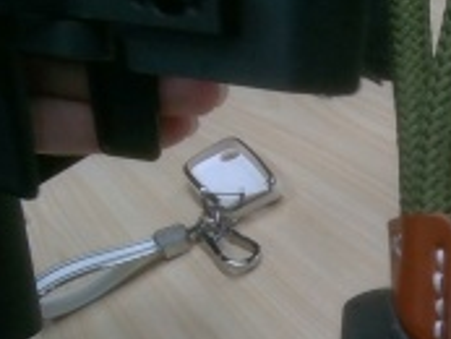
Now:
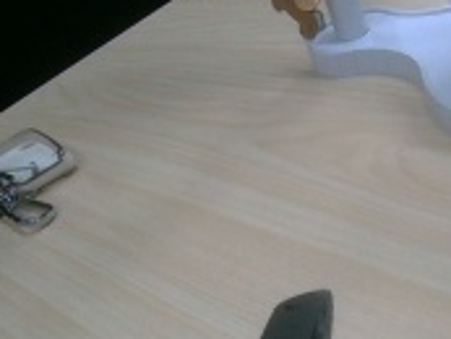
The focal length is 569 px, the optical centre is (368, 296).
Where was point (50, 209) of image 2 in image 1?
[257, 250]
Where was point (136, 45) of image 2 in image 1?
hidden
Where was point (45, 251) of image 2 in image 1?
[252, 307]
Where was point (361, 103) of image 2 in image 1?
out of view
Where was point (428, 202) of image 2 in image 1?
out of view
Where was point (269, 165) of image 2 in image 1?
out of view
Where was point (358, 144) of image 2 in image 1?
out of view
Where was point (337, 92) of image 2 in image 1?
out of view
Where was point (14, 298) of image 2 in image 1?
out of view
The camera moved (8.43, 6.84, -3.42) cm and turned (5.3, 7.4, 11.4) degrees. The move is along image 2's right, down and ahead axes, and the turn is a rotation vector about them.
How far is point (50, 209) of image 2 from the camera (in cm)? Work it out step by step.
In image 1: (257, 250)
Lens distortion: small
Without the rotation = (257, 250) rotated by (-5.3, -7.4, -11.4) degrees = (177, 333)
Disparity in x = 177 - 50 = 127 px
Pixels from centre = 177 - 368 = -191 px
Depth = (focal length * move right - pixels from centre * move ahead) / disparity = (569 * 8.43 - (-191) * (-3.42)) / 127 = (4796.67 - 653.22) / 127 = 4143.45 / 127 = 32.6 cm
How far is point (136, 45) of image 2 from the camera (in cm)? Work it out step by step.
In image 1: hidden, so can't triangulate
Depth ~ 47.2 cm
